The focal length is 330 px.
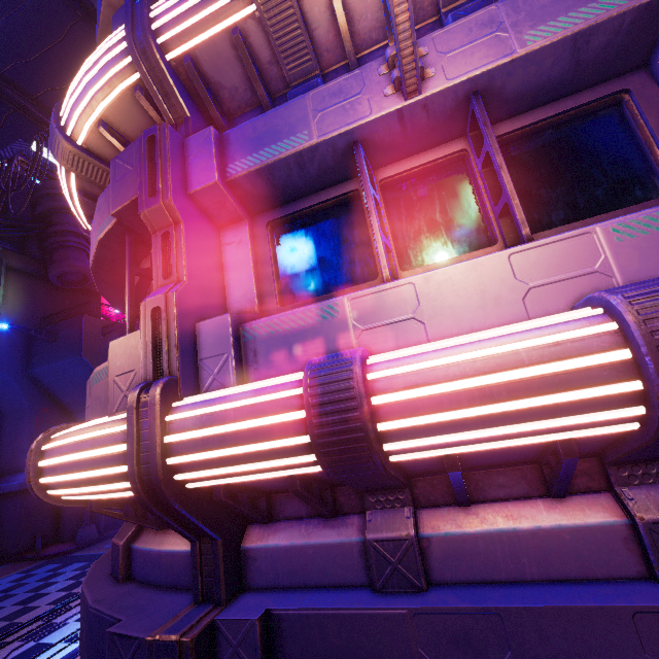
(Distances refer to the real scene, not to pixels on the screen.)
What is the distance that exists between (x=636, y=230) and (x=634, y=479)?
5.73 ft

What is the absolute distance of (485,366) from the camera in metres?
1.95

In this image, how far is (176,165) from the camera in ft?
11.7

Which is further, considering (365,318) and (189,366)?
(189,366)

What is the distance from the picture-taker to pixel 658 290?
173 cm

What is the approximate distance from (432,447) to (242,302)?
2577 millimetres

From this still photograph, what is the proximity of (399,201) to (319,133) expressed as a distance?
1.10 metres

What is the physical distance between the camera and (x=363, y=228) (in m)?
3.78

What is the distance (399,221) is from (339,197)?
76 cm

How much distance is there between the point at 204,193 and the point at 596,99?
3.97 m

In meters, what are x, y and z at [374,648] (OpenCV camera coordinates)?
(0.31, 2.23, 2.31)

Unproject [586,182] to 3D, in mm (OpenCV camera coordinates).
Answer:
(2432, -1389, 3119)

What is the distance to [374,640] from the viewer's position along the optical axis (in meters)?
2.32

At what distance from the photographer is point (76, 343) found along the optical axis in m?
20.6

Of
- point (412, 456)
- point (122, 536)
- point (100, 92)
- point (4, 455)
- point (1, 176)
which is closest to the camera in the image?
point (412, 456)

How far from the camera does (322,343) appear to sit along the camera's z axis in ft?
9.50

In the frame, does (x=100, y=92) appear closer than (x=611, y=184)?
No

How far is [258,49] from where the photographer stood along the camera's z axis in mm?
3883

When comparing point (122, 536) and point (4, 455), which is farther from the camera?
point (4, 455)

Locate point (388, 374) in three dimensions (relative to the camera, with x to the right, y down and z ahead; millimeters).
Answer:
(379, 287, 2109)

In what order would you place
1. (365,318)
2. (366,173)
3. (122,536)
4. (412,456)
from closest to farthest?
(412,456) → (365,318) → (366,173) → (122,536)

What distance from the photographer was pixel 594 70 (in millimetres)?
2984

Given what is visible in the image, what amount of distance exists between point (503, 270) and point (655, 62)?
8.04 feet
